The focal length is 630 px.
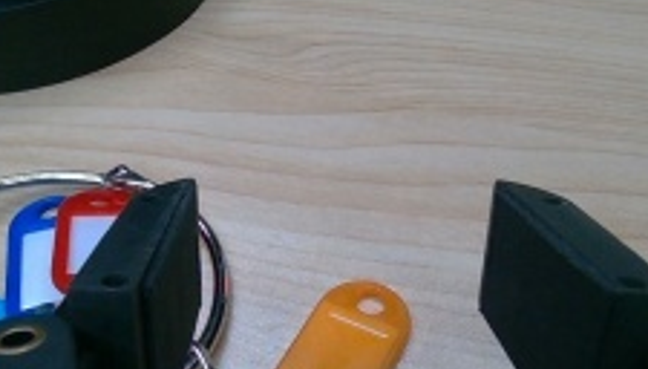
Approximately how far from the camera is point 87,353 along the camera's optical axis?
0.07 m

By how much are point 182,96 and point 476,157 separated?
9.6 cm

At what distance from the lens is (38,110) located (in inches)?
8.05

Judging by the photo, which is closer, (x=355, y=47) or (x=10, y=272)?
(x=10, y=272)

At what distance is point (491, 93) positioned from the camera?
0.659 ft

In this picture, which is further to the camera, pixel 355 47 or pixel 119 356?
pixel 355 47

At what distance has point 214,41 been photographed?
9.03 inches

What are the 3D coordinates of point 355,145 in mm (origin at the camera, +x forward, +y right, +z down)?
(186, 9, -11)

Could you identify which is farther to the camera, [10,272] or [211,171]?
[211,171]

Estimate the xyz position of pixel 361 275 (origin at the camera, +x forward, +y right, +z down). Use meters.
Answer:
(0.153, 0.009, 0.022)

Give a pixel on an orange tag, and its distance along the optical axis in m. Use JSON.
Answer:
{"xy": [335, 361], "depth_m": 0.132}

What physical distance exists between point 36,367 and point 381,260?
104mm

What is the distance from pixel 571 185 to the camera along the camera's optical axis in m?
0.17

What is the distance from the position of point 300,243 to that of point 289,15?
11.2 cm

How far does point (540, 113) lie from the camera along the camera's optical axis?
193mm

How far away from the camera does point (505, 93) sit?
200 mm

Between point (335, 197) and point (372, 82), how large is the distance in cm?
5.3

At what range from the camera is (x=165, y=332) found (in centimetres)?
7.9
